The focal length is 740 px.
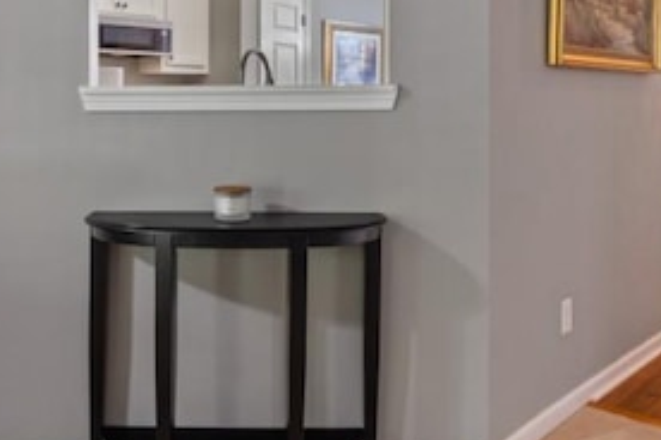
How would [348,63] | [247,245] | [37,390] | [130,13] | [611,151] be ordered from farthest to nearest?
[348,63] > [130,13] > [611,151] > [37,390] > [247,245]

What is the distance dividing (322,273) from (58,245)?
30.5 inches

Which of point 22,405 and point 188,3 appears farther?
point 188,3

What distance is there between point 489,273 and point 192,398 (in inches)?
37.3

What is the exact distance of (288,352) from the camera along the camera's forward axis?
6.75 ft

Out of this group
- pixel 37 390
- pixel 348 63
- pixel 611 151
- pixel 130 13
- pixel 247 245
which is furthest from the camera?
pixel 348 63

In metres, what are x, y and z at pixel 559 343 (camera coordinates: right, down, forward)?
(0.77, 0.40, 2.62)

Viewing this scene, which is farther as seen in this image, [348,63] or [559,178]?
[348,63]

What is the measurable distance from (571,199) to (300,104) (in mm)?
1085

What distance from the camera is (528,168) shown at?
7.78ft

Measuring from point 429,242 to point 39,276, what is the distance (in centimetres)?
115

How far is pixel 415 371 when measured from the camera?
2.27m

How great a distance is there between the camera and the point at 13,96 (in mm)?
2105

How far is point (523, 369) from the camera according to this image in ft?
8.04

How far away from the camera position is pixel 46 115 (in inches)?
83.1

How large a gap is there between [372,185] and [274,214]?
297mm

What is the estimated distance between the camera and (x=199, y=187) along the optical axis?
84.3 inches

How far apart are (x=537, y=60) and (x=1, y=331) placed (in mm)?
1858

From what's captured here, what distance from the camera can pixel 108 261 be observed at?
2.18 meters

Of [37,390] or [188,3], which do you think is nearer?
[37,390]

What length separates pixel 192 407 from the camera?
89.1 inches

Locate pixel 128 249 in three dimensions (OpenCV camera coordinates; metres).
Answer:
(-0.60, 0.08, 2.18)

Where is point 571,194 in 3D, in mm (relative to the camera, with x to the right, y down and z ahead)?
(834, -99, 2611)
